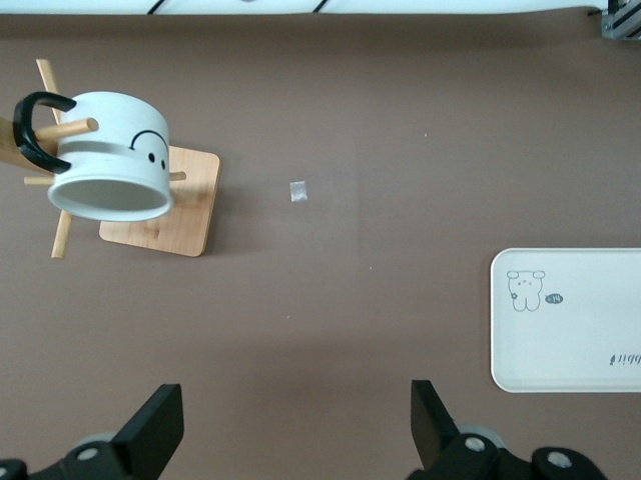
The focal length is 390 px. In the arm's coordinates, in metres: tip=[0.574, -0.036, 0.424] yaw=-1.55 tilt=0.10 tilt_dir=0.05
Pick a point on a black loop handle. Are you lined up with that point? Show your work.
Black loop handle: pixel (32, 150)
Spot straight below the gripper: (318, 288)
Gap right in the picture ≈ -0.197 m
Gap up in the picture ≈ 0.136 m
Picture right, in the arm's axes = (cos(yaw), sin(yaw)) = (cos(-1.55), sin(-1.55)) = (0.021, -1.000)
Picture up, in the arm's axes = (-sin(yaw), cos(yaw)) = (1.000, 0.021)
Move = gap right × picture right + gap up × picture up = -0.197 × (0.021, -1.000) + 0.136 × (1.000, 0.021) = (0.132, 0.200) m
Target = tip + move = (0.574, -0.036) + (0.132, 0.200) = (0.706, 0.164) m
Length of the move = √(0.132² + 0.200²) = 0.240 m
Lined up (within 0.02 m)? 0.240 ≥ 0.02, so no
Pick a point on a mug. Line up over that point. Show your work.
Mug: pixel (110, 169)
Spot straight below the gripper: (318, 288)
Gap right in the picture ≈ -0.152 m
Gap up in the picture ≈ 0.126 m
Picture right, in the arm's axes = (cos(yaw), sin(yaw)) = (cos(-1.55), sin(-1.55)) = (0.021, -1.000)
Picture up, in the arm's axes = (-sin(yaw), cos(yaw)) = (1.000, 0.021)
Move = gap right × picture right + gap up × picture up = -0.152 × (0.021, -1.000) + 0.126 × (1.000, 0.021) = (0.123, 0.155) m
Target = tip + move = (0.574, -0.036) + (0.123, 0.155) = (0.697, 0.119) m
Length of the move = √(0.123² + 0.155²) = 0.198 m
Lined up before the move (within 0.02 m)? 0.198 ≥ 0.02, so no
